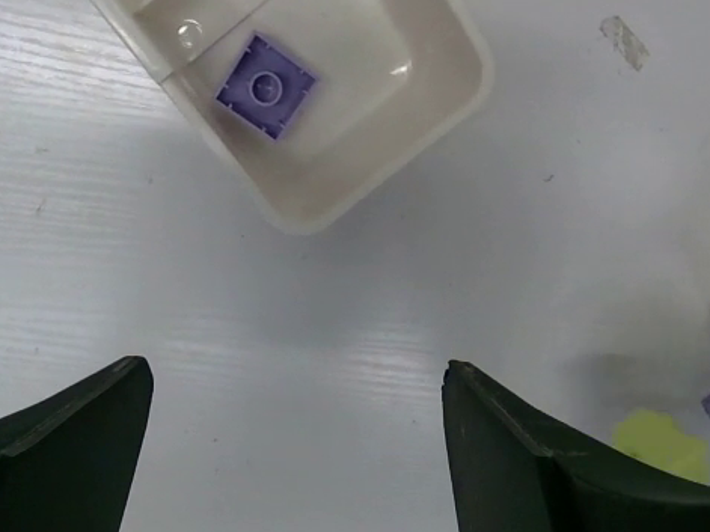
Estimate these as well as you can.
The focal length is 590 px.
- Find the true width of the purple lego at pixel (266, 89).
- 2.9 cm
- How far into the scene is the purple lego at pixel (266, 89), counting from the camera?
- 24.0 cm
